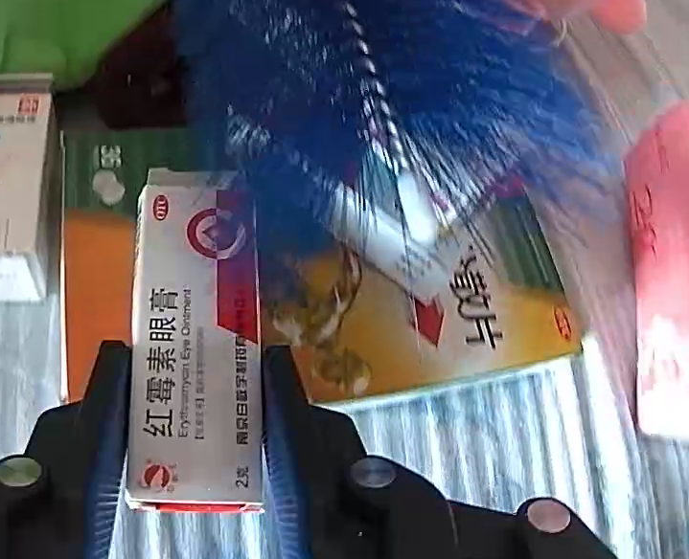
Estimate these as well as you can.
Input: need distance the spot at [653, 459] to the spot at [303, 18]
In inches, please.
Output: 7.1 inches
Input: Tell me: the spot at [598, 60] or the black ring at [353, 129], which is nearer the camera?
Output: No black ring visible
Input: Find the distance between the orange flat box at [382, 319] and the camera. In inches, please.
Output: 5.9 inches
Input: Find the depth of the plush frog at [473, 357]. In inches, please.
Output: Not found
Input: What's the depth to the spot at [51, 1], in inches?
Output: 5.5 inches
